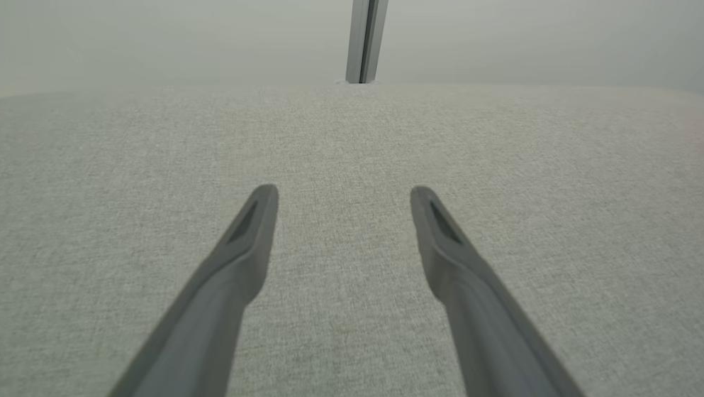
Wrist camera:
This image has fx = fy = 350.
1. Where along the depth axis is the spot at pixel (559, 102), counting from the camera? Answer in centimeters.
Approximately 39.8 centimeters.
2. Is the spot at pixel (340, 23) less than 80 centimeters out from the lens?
yep
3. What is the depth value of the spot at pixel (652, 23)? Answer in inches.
28.4 inches.
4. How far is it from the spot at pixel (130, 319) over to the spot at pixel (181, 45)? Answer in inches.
It's about 22.5 inches.
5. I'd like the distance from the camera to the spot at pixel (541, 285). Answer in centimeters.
Roughly 19.6 centimeters from the viewpoint.
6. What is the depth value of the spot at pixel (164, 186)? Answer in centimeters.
Estimated at 23.2 centimeters.
